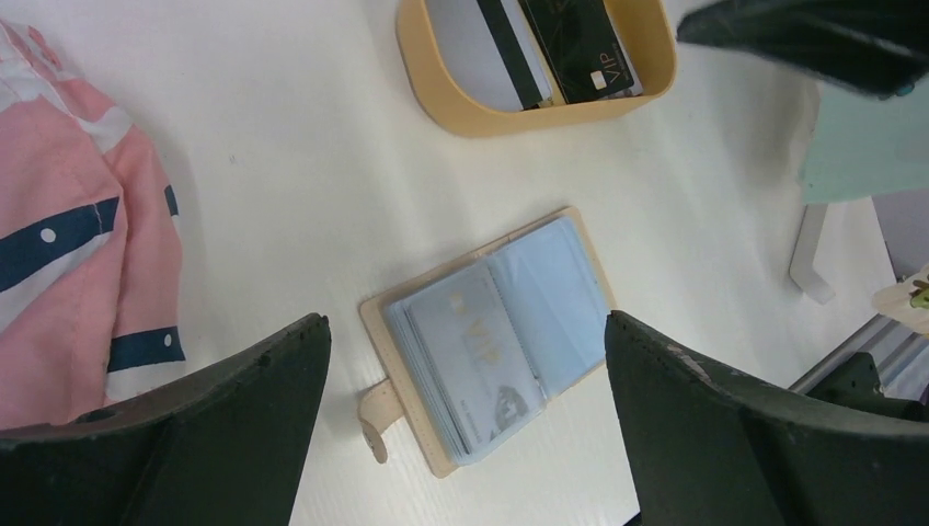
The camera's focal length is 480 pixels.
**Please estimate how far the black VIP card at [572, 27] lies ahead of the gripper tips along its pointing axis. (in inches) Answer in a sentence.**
To be level with the black VIP card at [572, 27], the gripper must still advance 8.6in.

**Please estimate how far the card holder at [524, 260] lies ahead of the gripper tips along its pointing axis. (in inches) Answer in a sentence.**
To be level with the card holder at [524, 260], the gripper must still advance 4.1in.

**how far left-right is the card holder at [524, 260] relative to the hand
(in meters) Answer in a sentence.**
In the left-right direction, the card holder at [524, 260] is displaced from the claw by 0.034m to the right.

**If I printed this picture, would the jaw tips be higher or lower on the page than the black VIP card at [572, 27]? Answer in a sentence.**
The jaw tips are lower in the picture.

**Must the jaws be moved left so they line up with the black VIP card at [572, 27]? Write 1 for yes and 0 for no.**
0

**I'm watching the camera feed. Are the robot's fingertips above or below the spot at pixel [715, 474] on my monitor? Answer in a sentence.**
The robot's fingertips appear above the spot at pixel [715, 474] in the frame.

